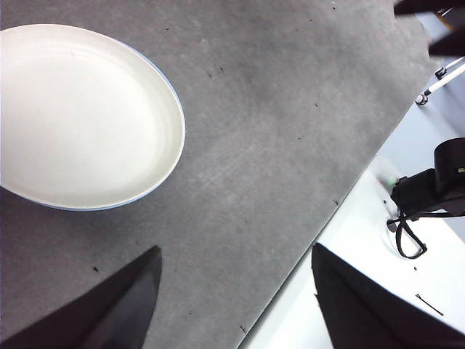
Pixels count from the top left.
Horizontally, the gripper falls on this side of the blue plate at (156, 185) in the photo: right
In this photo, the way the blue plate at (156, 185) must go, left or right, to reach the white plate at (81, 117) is left.
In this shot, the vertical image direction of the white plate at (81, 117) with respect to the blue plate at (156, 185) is up.
